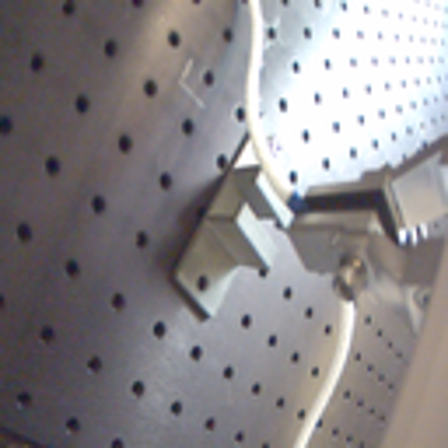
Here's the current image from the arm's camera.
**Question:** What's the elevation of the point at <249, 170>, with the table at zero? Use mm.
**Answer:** It's 18 millimeters up.

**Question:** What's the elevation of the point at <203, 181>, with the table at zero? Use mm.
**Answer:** Its height is 0 millimeters.

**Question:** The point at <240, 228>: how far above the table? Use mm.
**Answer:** Its height is 28 millimeters.

